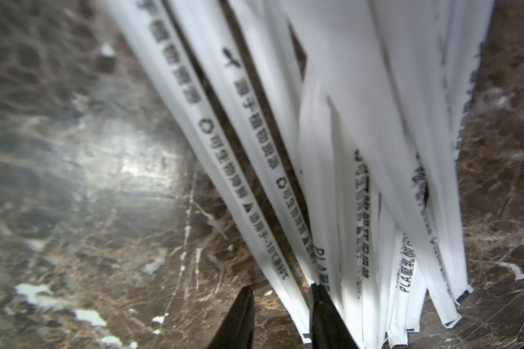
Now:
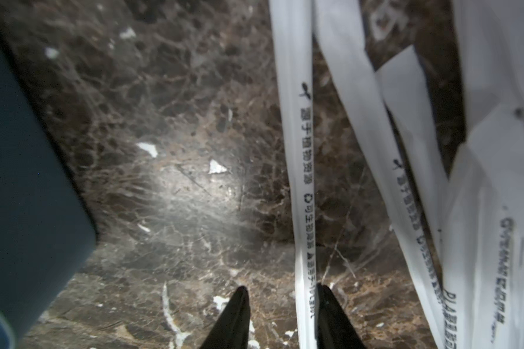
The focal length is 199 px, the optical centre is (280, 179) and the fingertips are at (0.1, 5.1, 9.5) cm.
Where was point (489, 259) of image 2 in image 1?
[349, 207]
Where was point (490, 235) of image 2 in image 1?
[347, 176]
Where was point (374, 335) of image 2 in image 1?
[264, 305]
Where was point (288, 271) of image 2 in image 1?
[130, 236]
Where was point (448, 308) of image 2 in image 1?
[320, 267]
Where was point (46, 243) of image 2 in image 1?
out of view
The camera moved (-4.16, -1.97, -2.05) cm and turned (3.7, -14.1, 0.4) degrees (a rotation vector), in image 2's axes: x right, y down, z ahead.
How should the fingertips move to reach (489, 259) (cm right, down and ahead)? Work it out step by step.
In image 1: (349, 207)
Lens distortion: small
Corrected for the turn = (349, 207) rotated by (-3.7, 14.1, -0.4) degrees = (412, 224)
Disparity in x = 412 − 489 = -77 px
Pixels from centre = 412 − 280 = 132 px
Depth = (focal length × move right − pixels from centre × move ahead) ÷ disparity = (199 × (-4.16) − 132 × (-2.05)) ÷ (-77) = (-827.84 − (-270.6)) ÷ (-77) = -557.24 ÷ (-77) = 7.2 cm
Right of the camera ≈ 7.6 cm
Down from the camera ≈ 2.7 cm
From the fingertips = (right, down, depth) − fingertips = (7.6, 2.7, 7.2) − (0.1, 5.1, 9.5) = (7.5, -2.4, -2.3) cm
Would the fingertips close on that exact spot? no
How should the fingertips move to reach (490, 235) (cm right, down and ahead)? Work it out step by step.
In image 1: (347, 176)
Lens distortion: small
Corrected for the turn = (347, 176) rotated by (-3.7, 14.1, -0.4) degrees = (408, 189)
Disparity in x = 408 − 490 = -82 px
Pixels from centre = 408 − 280 = 128 px
Depth = (focal length × move right − pixels from centre × move ahead) ÷ disparity = (199 × (-4.16) − 128 × (-2.05)) ÷ (-82) = (-827.84 − (-262.4)) ÷ (-82) = -565.44 ÷ (-82) = 6.9 cm
Right of the camera = (x − centre x) × depth ÷ focal length = (490 − 280) × 6.9 ÷ 199 = 7.3 cm
Down from the camera = (y − centre y) × depth ÷ focal length = (235 − 179) × 6.9 ÷ 199 = 1.9 cm
From the fingertips = (right, down, depth) − fingertips = (7.3, 1.9, 6.9) − (0.1, 5.1, 9.5) = (7.2, -3.2, -2.6) cm
Would the fingertips close on that exact spot? no
